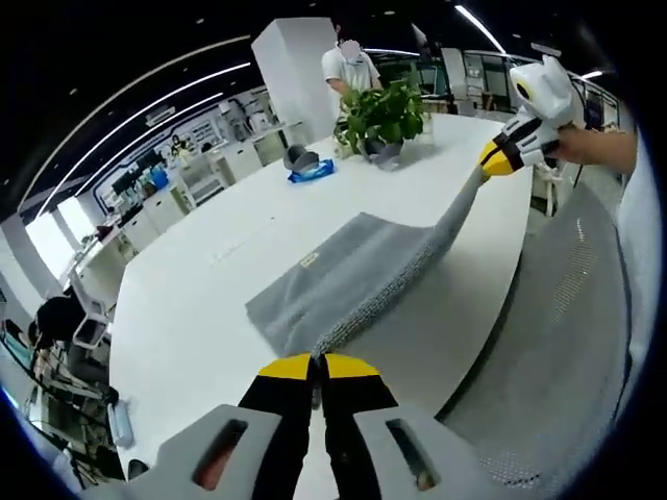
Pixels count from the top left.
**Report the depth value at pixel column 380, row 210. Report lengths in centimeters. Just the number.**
51.3

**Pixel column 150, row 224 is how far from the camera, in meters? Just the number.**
2.019

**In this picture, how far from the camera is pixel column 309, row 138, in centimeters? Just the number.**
314.9

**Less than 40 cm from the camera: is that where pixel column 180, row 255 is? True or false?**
false

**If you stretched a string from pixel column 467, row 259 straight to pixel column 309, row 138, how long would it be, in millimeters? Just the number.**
3400

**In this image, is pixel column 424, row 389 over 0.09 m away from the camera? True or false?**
true

